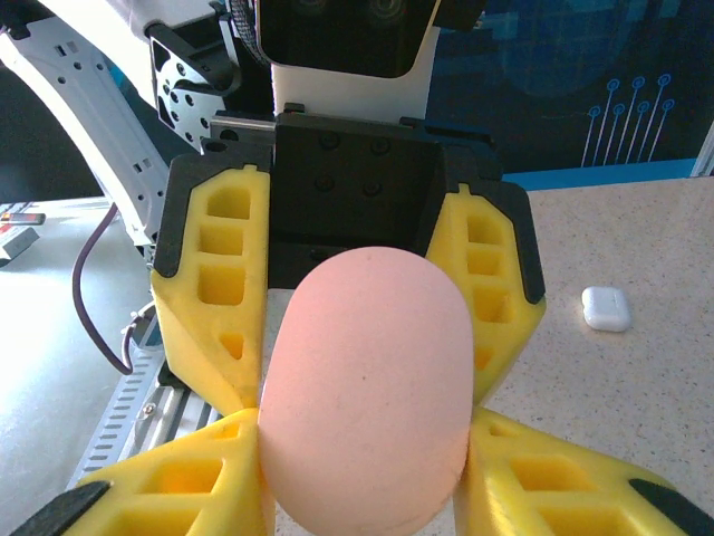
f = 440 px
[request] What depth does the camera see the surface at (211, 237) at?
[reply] It's about 4.3 inches away.
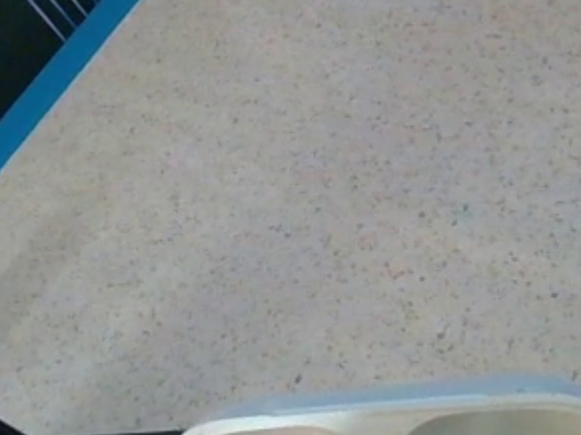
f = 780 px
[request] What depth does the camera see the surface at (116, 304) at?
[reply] It's about 21.5 inches away.
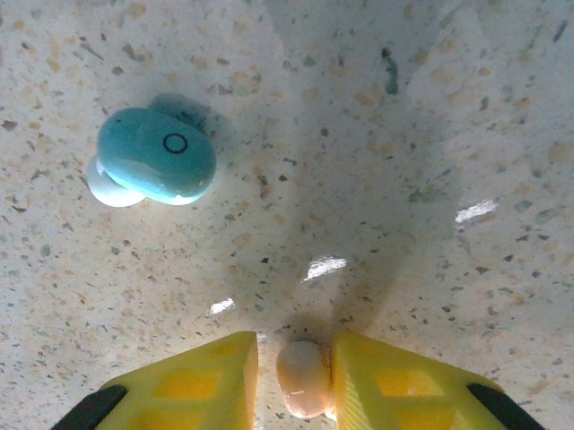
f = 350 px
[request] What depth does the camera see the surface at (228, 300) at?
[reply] It's about 3.6 inches away.
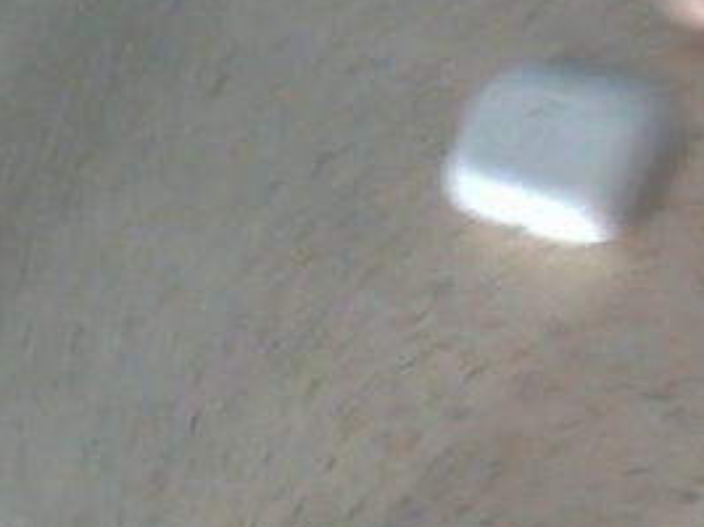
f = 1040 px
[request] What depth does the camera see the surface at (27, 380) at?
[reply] It's about 15.7 inches away.
